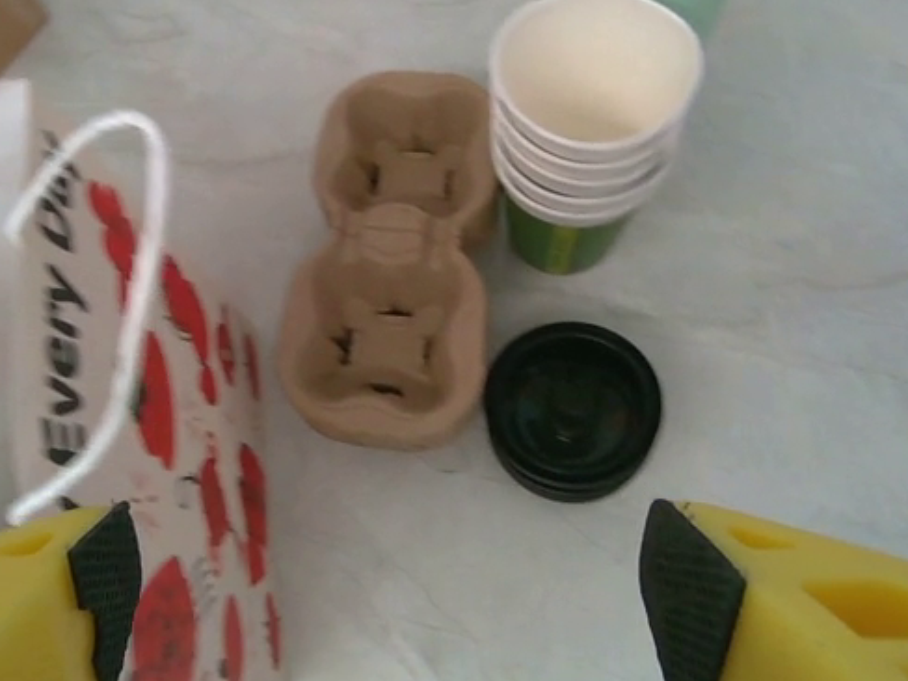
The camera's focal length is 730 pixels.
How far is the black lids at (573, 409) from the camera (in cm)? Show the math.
Real size ~ 9.2 cm
Endpoints: (573, 322), (573, 501)
Size in pixels = 501 - 322 = 179 px
Distance = focal length * real size / size in pixels = 730 * 9.2 / 179 = 37.5 cm
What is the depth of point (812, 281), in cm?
43.9
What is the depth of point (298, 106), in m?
0.546
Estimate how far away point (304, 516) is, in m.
0.424
